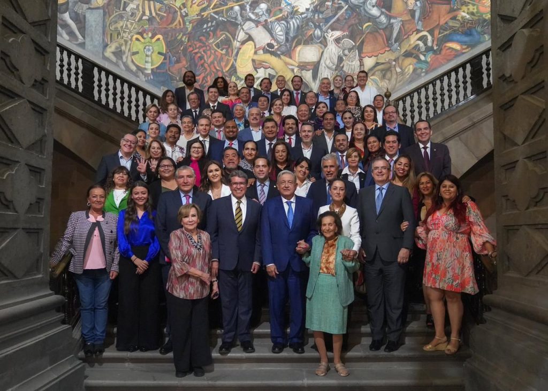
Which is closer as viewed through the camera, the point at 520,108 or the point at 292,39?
the point at 520,108

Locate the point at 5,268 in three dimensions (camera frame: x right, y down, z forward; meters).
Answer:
(-1.86, 0.51, 3.40)

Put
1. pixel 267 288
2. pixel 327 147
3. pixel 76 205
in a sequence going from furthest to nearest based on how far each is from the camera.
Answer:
pixel 76 205 > pixel 327 147 > pixel 267 288

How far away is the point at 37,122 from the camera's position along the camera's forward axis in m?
3.85

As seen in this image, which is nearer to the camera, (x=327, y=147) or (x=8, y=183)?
(x=8, y=183)

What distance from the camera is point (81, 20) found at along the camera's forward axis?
39.3 feet

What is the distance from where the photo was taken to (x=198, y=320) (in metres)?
4.23

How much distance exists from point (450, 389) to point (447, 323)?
0.84 metres

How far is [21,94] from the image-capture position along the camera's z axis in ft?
11.8

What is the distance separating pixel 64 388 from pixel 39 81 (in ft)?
7.96

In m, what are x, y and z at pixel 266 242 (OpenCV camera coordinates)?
(-0.07, 0.44, 4.57)

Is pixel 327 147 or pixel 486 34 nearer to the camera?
pixel 327 147

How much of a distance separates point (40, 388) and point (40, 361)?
204 millimetres

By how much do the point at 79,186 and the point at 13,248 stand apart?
623cm

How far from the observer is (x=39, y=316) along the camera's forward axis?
12.2 ft

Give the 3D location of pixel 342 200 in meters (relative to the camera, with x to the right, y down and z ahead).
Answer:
(0.65, 0.05, 4.66)

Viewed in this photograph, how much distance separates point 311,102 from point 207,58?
16.2 ft

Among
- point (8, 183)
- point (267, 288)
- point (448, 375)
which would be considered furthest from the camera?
point (267, 288)

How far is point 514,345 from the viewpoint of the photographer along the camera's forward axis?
3.43 m

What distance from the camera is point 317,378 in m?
4.11

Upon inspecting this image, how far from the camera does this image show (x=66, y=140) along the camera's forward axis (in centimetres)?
889

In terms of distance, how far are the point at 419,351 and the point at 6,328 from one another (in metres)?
3.32

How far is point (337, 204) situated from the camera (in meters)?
4.64
